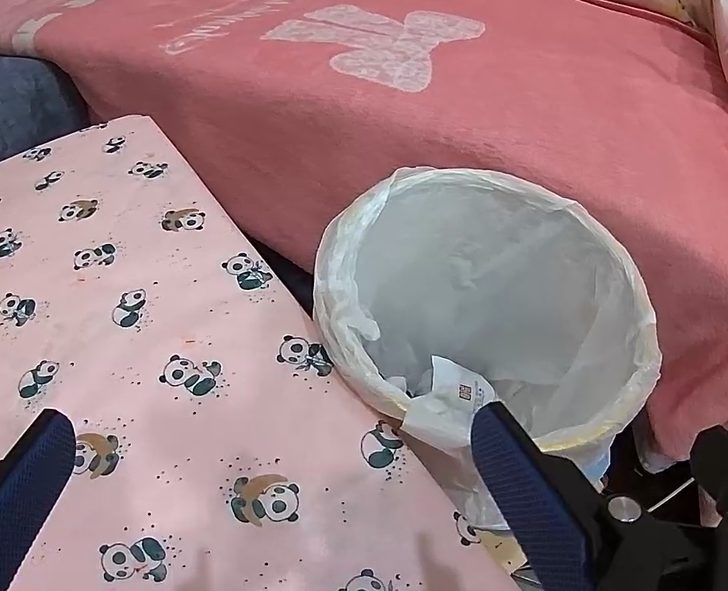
Farther one, point column 428, row 384 or point column 77, row 262? Point column 428, row 384
how far behind point column 136, row 191, depth-wise, is point column 404, row 67? ~0.085 metres
What distance separates the panda cloth at pixel column 41, row 322 from point column 404, row 67? ~0.408 metres
Please compute the straight-line distance between point column 266, row 424 and point column 77, row 262. ~0.195 metres
Report the depth value at the panda cloth at pixel column 41, row 322. ~0.280 metres
Estimate depth: point column 266, row 424. ~0.255 metres
I want to know how far point column 543, row 146 is from the camera. ~0.396 metres
